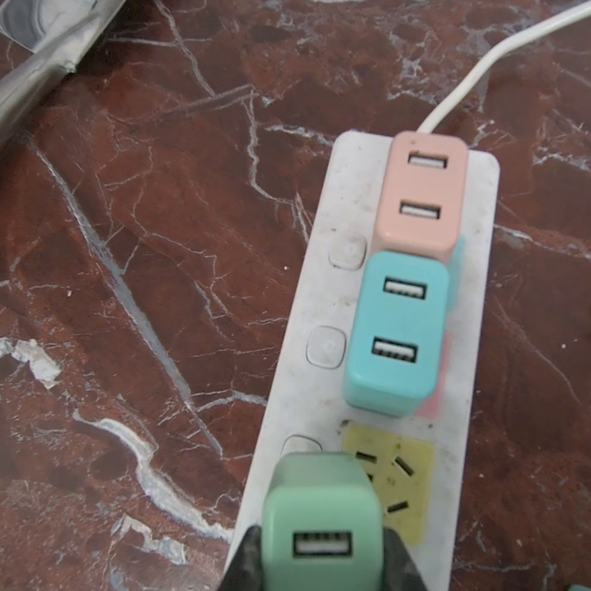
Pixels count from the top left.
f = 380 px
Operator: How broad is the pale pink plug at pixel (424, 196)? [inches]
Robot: 1.0
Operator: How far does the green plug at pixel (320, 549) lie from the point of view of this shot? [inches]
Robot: 3.0
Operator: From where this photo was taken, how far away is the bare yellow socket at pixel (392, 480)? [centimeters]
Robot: 13.9
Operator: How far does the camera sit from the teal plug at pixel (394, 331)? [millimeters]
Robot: 108
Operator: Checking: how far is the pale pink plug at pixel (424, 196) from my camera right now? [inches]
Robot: 4.6
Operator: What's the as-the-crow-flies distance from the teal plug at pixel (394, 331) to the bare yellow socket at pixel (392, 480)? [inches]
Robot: 2.4
